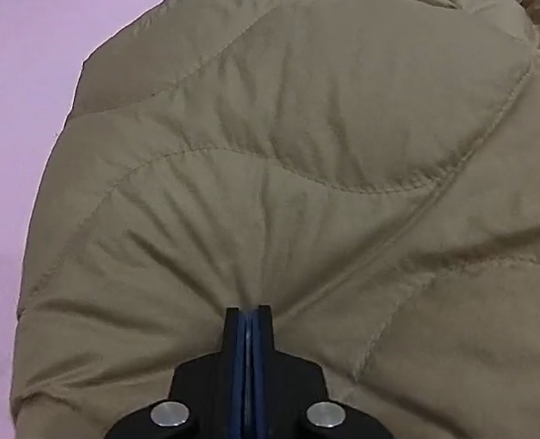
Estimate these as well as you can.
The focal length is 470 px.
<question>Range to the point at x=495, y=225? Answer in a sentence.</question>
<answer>The distance between the lens and the point at x=495, y=225 is 11 cm.</answer>
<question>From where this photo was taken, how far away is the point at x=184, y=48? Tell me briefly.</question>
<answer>The depth of the point at x=184, y=48 is 16 cm.</answer>
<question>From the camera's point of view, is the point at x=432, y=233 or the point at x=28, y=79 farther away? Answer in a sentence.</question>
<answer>For the point at x=28, y=79 versus the point at x=432, y=233, the deeper object is the point at x=28, y=79.</answer>
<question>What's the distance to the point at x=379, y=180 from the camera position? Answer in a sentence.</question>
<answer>The z-distance from the camera to the point at x=379, y=180 is 12 cm.</answer>
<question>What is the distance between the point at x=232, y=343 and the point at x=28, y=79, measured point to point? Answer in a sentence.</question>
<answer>Measured point to point, the point at x=232, y=343 and the point at x=28, y=79 are 39 cm apart.</answer>
